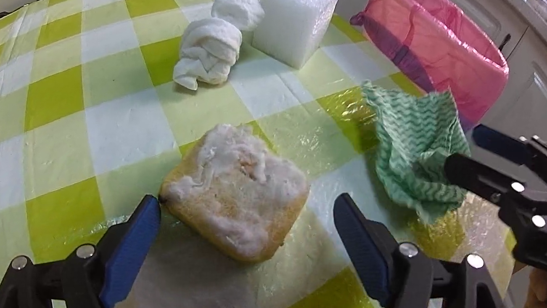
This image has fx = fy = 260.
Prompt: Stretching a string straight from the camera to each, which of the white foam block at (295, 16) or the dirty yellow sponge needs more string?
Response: the white foam block

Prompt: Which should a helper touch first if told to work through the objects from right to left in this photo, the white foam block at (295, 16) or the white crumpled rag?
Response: the white foam block

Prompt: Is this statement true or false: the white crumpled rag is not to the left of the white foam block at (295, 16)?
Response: false

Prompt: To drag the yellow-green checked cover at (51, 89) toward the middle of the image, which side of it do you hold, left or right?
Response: right

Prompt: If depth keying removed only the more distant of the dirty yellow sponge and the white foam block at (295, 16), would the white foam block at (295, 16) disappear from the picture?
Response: yes

